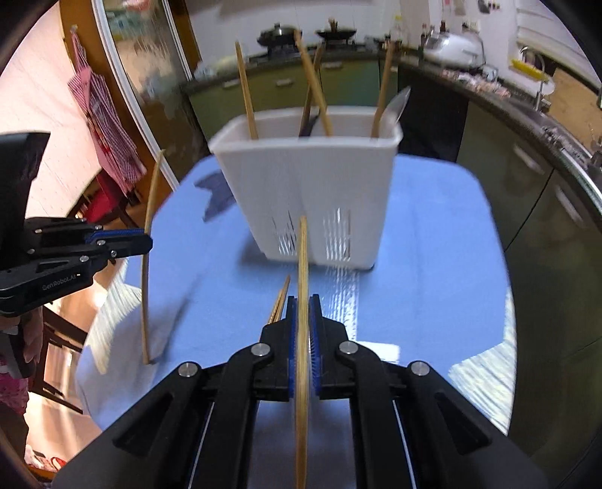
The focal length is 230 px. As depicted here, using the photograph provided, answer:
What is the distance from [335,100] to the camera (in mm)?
1318

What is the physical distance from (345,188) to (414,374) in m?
0.134

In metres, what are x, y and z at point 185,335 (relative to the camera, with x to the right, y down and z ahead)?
(-0.135, 0.103, 0.237)

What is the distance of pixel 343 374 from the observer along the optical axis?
0.071m

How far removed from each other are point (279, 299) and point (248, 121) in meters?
0.184

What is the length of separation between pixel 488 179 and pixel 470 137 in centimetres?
17.0

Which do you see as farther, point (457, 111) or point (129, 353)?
point (457, 111)

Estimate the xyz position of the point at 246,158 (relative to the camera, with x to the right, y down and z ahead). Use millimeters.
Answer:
(-39, -67, 160)

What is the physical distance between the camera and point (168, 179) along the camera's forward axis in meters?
1.056

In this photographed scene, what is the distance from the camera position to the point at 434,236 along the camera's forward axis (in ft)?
0.865

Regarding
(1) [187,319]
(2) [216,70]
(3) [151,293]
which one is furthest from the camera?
(2) [216,70]

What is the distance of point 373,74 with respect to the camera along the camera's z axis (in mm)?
1146

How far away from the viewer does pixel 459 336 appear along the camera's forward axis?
186 millimetres

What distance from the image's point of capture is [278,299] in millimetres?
247

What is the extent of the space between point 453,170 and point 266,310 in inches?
15.44

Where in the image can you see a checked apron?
(105, 113)

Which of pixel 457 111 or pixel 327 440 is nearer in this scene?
pixel 327 440

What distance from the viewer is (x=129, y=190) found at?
38.79 inches
